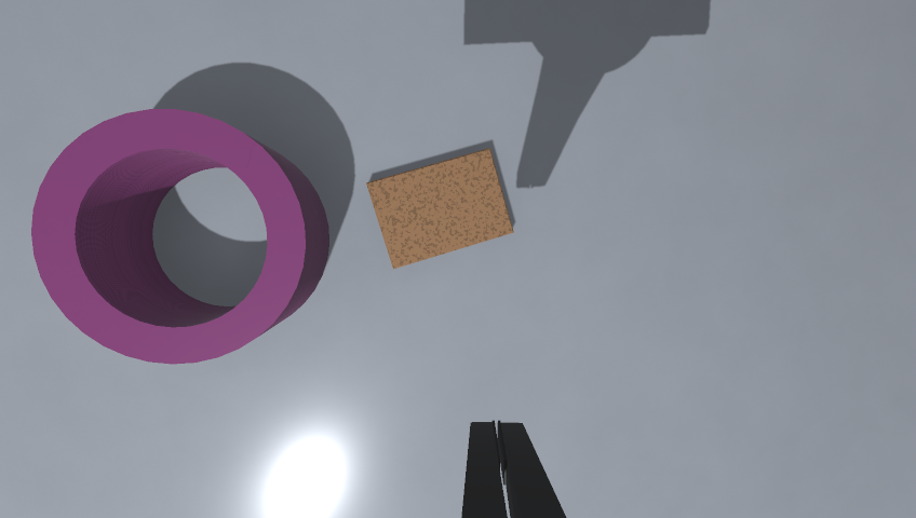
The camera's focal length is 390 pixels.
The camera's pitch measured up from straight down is 7°.
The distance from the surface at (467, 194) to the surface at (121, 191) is 16cm.
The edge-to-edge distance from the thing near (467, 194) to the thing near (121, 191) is 3cm.
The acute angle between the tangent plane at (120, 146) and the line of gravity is 90°.
